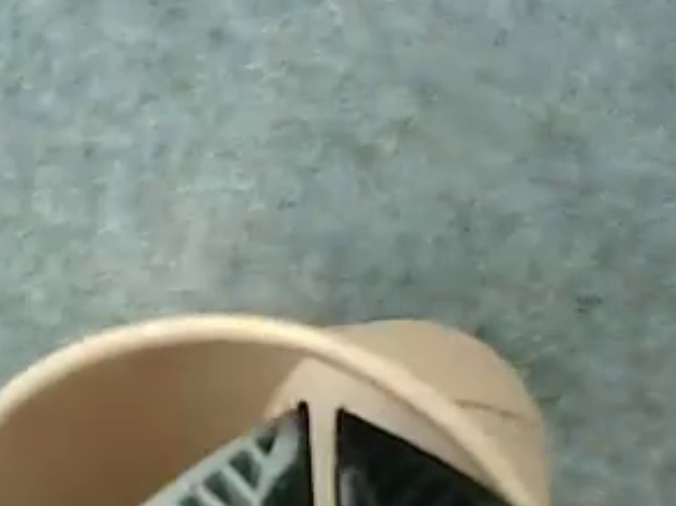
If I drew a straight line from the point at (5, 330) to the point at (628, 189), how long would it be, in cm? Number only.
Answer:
13.1
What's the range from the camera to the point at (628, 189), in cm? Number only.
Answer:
22.8
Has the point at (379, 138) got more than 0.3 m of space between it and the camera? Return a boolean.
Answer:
False
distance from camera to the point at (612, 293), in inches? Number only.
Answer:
8.7
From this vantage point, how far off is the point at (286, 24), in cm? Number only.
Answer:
22.5
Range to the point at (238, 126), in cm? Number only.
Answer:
21.6
